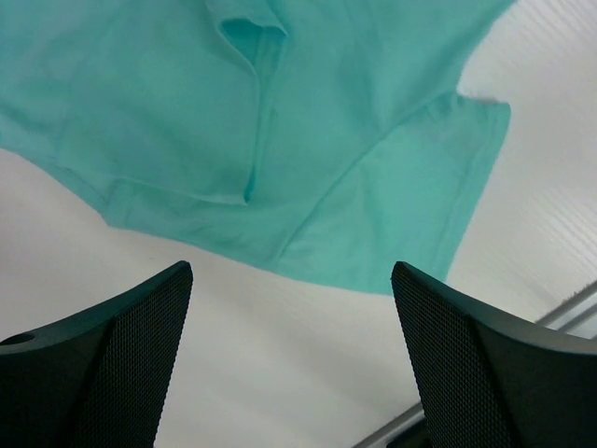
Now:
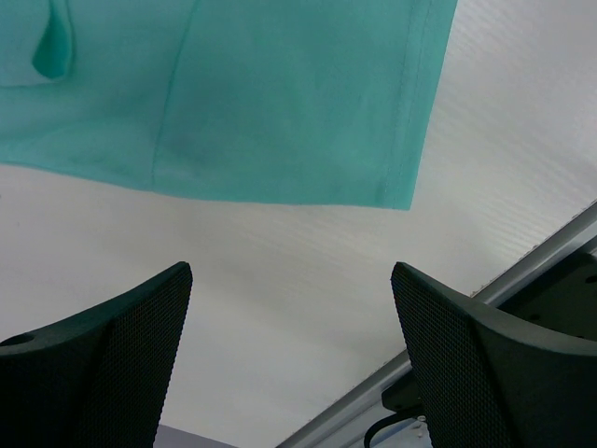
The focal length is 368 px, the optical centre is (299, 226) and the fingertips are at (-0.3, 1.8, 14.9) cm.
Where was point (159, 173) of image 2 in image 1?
[282, 261]
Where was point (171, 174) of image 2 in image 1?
[289, 263]
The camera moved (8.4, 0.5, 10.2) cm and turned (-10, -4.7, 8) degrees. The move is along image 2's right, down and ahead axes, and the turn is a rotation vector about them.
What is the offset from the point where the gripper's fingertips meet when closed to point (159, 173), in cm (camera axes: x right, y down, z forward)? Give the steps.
Same point in image 1: (282, 261)
Lens distortion: small
Without the rotation = (282, 261) rotated by (10, 4.7, -8) degrees = (313, 197)
Disparity in x = 313 - 159 = 154 px
Pixels from centre = 313 - 299 = 14 px
Depth = (focal length * move right - pixels from centre * move ahead) / disparity = (368 * 8.4 - 14 * 10.2) / 154 = (3091.2 - 142.8) / 154 = 2948.4 / 154 = 19.1 cm
Right of the camera = (x - centre x) * depth / focal length = (159 - 299) * 19.1 / 368 = -7.3 cm
Down from the camera = (y - centre y) * depth / focal length = (173 - 226) * 19.1 / 368 = -2.8 cm
Offset = (right, down, depth) - fingertips = (-7.3, -2.8, 19.1) - (-0.3, 1.8, 14.9) = (-7.0, -4.6, 4.2) cm
Between the fingers? no
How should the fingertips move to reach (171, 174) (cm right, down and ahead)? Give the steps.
Same point in image 1: (289, 263)
Lens distortion: small
Without the rotation = (289, 263) rotated by (10, 4.7, -8) degrees = (320, 198)
Disparity in x = 320 - 171 = 149 px
Pixels from centre = 320 - 299 = 21 px
Depth = (focal length * move right - pixels from centre * move ahead) / disparity = (368 * 8.4 - 21 * 10.2) / 149 = (3091.2 - 214.2) / 149 = 2877 / 149 = 19.3 cm
Right of the camera = (x - centre x) * depth / focal length = (171 - 299) * 19.3 / 368 = -6.7 cm
Down from the camera = (y - centre y) * depth / focal length = (174 - 226) * 19.3 / 368 = -2.7 cm
Offset = (right, down, depth) - fingertips = (-6.7, -2.7, 19.3) - (-0.3, 1.8, 14.9) = (-6.4, -4.5, 4.4) cm
Between the fingers? no
